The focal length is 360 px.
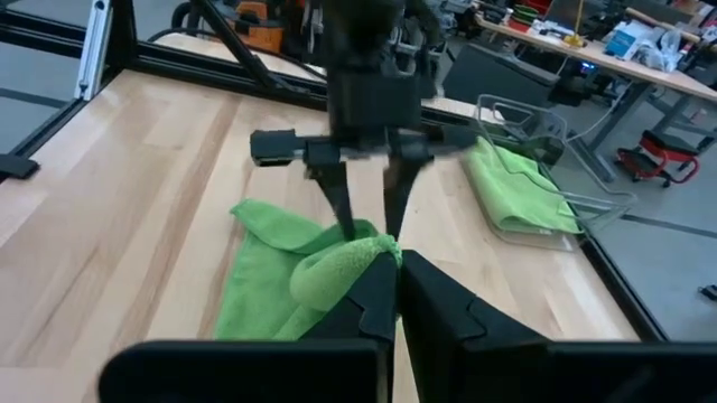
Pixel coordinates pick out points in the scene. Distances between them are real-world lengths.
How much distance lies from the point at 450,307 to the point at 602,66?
2.729 metres

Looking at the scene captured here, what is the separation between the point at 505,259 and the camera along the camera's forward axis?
0.478m

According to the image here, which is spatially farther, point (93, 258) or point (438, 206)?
point (438, 206)

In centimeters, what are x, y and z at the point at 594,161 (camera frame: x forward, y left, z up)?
(286.3, -186.9, 33.2)

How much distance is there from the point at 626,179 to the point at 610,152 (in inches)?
11.35

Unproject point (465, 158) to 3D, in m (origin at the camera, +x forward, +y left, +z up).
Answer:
(0.616, -0.180, 0.077)

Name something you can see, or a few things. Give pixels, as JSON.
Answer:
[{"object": "towel", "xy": [356, 256]}]

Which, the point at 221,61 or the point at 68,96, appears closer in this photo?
the point at 68,96

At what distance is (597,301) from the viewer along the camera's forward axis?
46.4 cm

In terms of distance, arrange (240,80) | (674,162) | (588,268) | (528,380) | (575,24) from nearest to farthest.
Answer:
(528,380), (588,268), (240,80), (575,24), (674,162)

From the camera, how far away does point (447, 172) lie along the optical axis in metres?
0.599

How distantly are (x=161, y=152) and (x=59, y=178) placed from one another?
107mm

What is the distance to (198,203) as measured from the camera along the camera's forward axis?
1.339 ft

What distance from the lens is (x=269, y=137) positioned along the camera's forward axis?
0.856 feet

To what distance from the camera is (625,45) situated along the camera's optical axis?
2358 mm

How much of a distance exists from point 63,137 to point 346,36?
1.248ft

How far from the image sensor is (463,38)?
2.195 metres

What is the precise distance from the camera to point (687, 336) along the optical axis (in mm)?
1747
